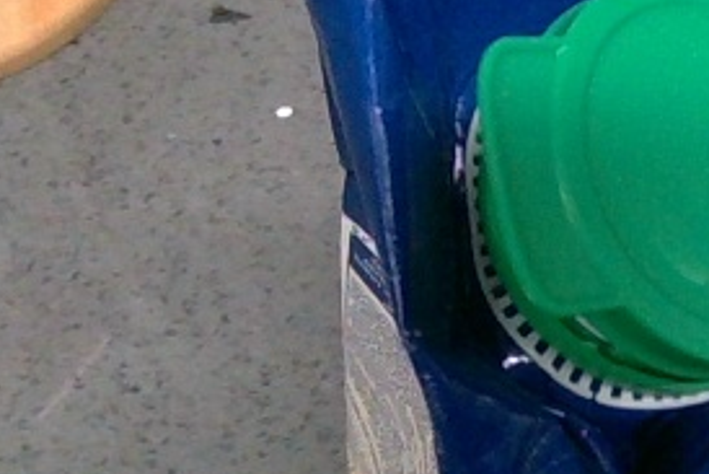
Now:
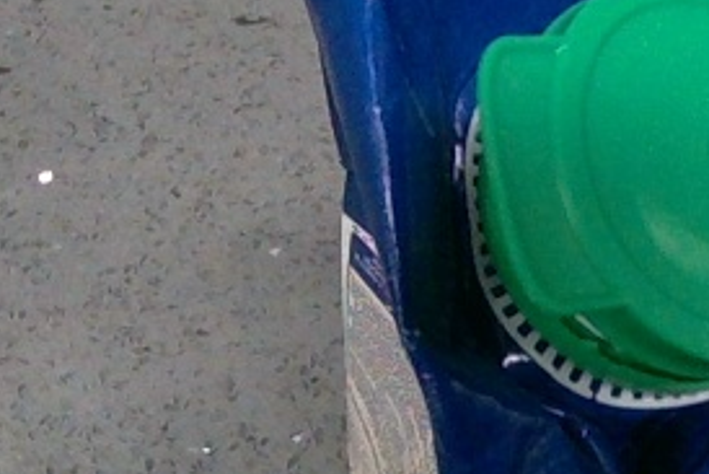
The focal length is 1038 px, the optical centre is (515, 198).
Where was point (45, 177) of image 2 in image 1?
[283, 113]
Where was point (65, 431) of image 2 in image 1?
[309, 329]
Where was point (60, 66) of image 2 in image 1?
[294, 16]
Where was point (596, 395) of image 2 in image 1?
on the gripper
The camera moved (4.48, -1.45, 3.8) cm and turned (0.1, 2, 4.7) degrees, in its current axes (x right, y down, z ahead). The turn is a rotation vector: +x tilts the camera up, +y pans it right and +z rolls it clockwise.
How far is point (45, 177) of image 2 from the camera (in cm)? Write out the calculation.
In image 1: (283, 113)
Lens distortion: small
Without the rotation = (283, 113) rotated by (-0.1, -2, -4.7) degrees = (239, 135)
Shift in x = 239 - 45 = 194 px
Pixels from centre = 239 - 515 = -276 px
Depth = (focal length × move right - pixels from centre × move ahead) / shift = (1038 × 4.48 - (-276) × 3.8) / 194 = (4650.24 - (-1048.8)) / 194 = 5699.04 / 194 = 29.4 cm
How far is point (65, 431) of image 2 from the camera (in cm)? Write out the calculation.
In image 1: (309, 329)
Lens distortion: small
Without the rotation = (309, 329) rotated by (-0.1, -2, -4.7) degrees = (283, 350)
Shift in x = 283 - 65 = 218 px
Pixels from centre = 283 - 515 = -232 px
Depth = (focal length × move right - pixels from centre × move ahead) / shift = (1038 × 4.48 - (-232) × 3.8) / 218 = (4650.24 - (-881.6)) / 218 = 5531.84 / 218 = 25.4 cm
